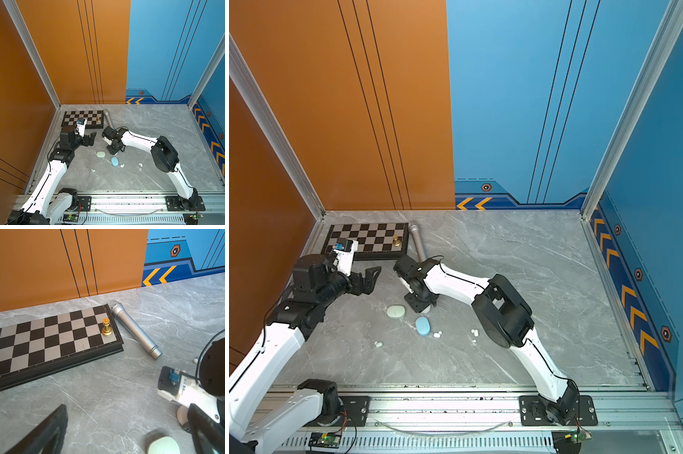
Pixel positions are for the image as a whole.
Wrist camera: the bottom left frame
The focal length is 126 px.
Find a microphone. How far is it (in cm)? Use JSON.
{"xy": [135, 328], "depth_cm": 37.5}
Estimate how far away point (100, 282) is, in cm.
50.6
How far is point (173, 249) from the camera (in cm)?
51.1
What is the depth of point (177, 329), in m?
0.423
